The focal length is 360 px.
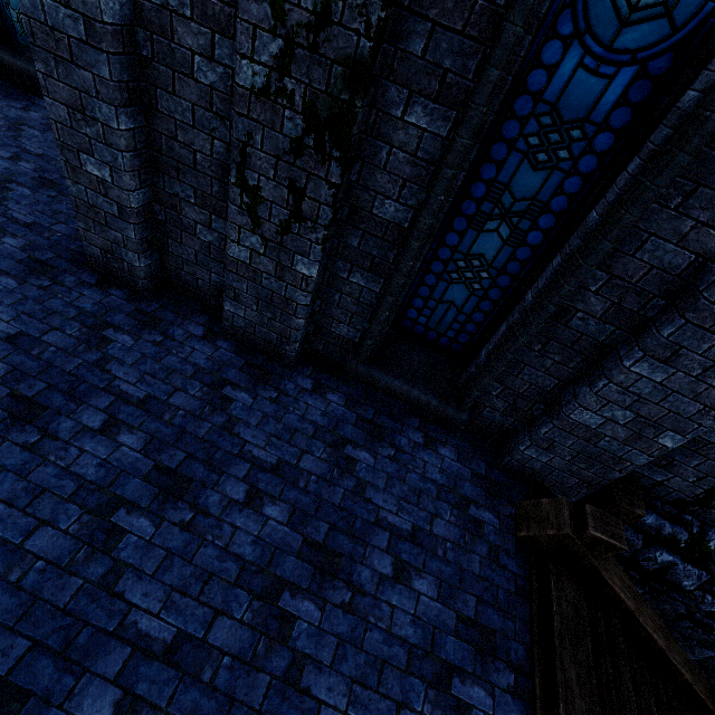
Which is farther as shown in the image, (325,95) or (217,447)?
(217,447)

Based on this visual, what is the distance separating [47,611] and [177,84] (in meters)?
4.18

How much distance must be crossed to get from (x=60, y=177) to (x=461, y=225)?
6335mm

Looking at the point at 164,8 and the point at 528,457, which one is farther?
the point at 528,457

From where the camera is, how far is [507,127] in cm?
291

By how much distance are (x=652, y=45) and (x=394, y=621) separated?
4.64 metres

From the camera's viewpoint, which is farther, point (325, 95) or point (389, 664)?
point (389, 664)

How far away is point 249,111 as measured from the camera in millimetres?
2771

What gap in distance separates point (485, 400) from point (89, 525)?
3.93 meters

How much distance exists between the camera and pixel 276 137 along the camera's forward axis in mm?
2832

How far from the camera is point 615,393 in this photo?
326 centimetres

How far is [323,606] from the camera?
114 inches

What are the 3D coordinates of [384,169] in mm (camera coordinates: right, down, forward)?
(228, -1571, 2984)

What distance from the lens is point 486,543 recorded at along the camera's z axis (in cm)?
368

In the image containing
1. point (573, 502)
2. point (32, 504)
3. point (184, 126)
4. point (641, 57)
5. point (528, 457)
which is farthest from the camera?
point (573, 502)

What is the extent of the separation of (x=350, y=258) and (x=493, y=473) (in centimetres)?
302

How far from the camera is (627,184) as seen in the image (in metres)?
2.49

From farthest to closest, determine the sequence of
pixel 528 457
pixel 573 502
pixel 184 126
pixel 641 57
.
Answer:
pixel 573 502 > pixel 528 457 > pixel 184 126 > pixel 641 57

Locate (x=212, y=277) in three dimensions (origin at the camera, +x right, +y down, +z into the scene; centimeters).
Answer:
(-177, -98, 437)

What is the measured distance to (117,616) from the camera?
250 centimetres

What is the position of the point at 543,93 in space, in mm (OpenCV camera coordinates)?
(1412, -2005, 2713)

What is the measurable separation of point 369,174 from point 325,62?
832 millimetres

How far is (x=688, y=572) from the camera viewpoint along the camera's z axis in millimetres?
4207
